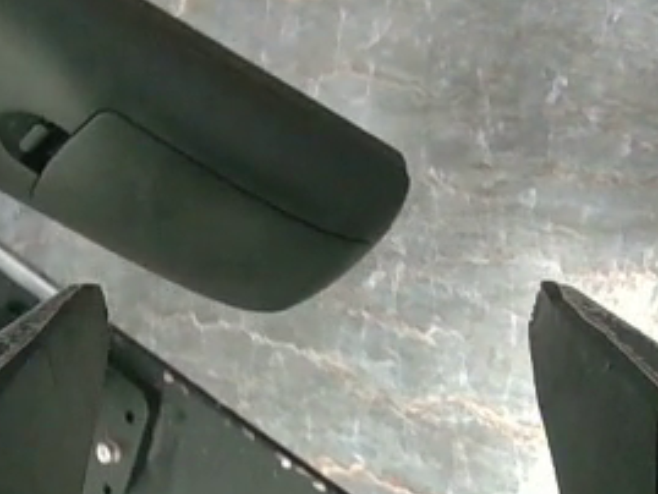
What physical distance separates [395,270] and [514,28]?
0.335ft

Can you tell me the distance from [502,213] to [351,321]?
80 mm

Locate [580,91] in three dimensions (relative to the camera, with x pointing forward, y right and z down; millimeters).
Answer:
(326, 86, -54)

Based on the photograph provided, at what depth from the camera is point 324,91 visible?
0.391 meters

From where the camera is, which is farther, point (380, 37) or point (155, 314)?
point (155, 314)

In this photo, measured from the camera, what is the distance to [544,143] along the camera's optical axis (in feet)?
1.099

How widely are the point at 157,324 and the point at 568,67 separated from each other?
0.746 feet

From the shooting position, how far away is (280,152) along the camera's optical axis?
0.536 feet

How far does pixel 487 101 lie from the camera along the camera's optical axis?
34.7cm

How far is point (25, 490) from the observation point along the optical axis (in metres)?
0.111

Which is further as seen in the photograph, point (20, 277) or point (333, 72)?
point (20, 277)

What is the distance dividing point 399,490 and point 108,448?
151mm

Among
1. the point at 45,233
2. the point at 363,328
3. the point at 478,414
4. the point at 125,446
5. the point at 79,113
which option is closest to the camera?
the point at 79,113

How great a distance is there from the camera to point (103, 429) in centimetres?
45.9

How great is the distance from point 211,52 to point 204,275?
0.141 ft

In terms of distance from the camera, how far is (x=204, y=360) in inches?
17.11

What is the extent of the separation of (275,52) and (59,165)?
0.846 ft

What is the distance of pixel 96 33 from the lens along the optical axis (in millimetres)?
147

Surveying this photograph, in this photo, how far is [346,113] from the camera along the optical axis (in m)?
0.384

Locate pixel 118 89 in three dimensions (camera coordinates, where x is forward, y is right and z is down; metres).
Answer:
(0.150, -0.033, -0.025)

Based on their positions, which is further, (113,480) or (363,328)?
(113,480)

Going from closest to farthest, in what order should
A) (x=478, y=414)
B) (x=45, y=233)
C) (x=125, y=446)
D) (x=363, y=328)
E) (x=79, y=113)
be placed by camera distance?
(x=79, y=113) → (x=478, y=414) → (x=363, y=328) → (x=125, y=446) → (x=45, y=233)

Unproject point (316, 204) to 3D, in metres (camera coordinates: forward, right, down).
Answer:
(0.169, -0.002, -0.008)
